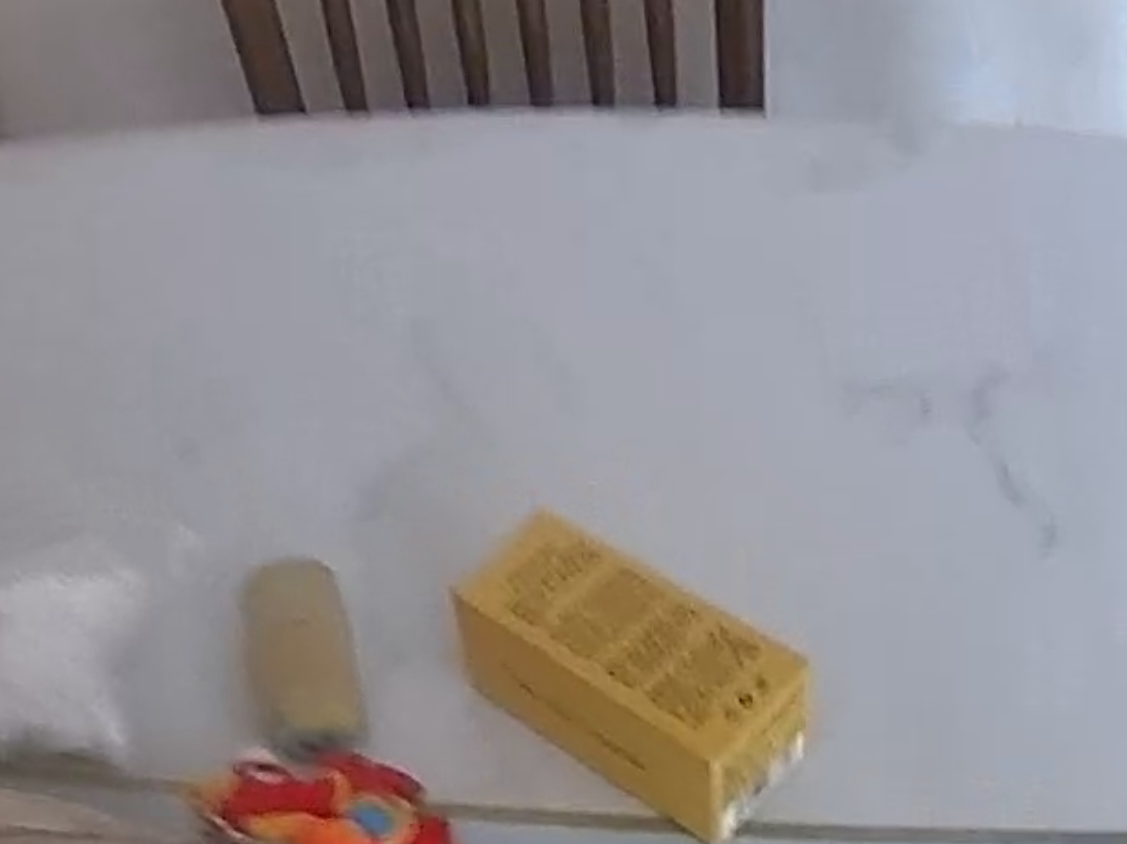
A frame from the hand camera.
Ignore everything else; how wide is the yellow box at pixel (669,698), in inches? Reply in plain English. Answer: A gripper closing on the yellow box at pixel (669,698) needs an opening of about 1.6 inches.
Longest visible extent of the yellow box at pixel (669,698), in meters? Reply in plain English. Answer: The true length of the yellow box at pixel (669,698), not its pixel size, is 0.075 meters.
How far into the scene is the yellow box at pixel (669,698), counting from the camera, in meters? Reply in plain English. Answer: Looking through the camera, the yellow box at pixel (669,698) is about 0.255 meters away.
